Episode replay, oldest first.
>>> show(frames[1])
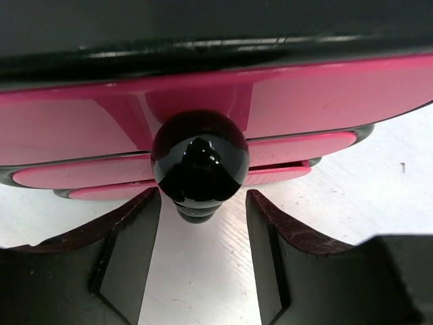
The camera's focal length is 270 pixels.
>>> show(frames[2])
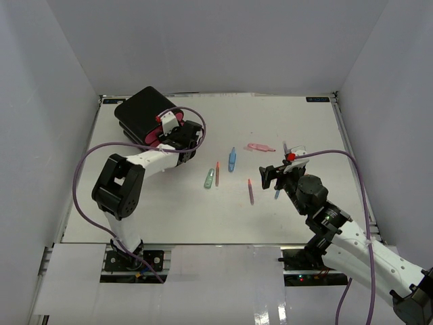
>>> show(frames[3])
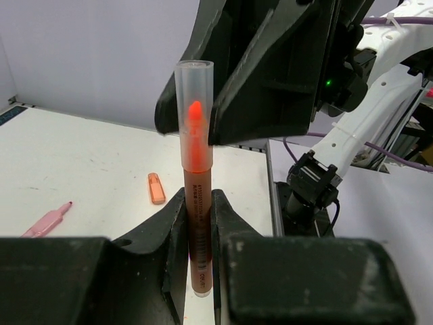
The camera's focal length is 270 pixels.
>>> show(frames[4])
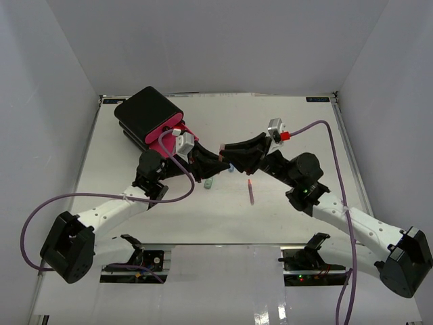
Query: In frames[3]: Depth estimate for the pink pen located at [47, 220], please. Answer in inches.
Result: 17.4 in.
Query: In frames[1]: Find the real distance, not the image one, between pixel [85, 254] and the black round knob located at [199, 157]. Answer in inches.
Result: 1.5 in.
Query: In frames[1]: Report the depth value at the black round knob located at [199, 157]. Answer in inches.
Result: 2.9 in.
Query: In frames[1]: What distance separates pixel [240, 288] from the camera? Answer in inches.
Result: 8.5 in.
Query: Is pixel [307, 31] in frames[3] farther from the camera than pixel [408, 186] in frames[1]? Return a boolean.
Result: False
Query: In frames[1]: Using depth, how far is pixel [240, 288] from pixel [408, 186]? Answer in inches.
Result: 7.2 in.
